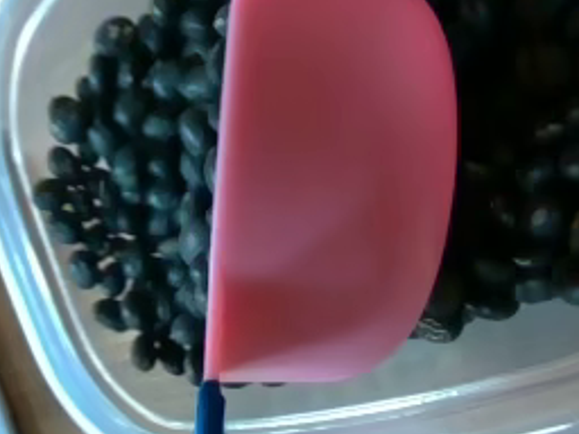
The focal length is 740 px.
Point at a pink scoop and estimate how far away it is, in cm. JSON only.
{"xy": [340, 93], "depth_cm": 10.2}
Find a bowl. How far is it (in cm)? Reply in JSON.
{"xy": [555, 376], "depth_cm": 9.6}
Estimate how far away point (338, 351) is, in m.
0.11
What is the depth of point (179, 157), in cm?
16.0
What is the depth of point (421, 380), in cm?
19.4
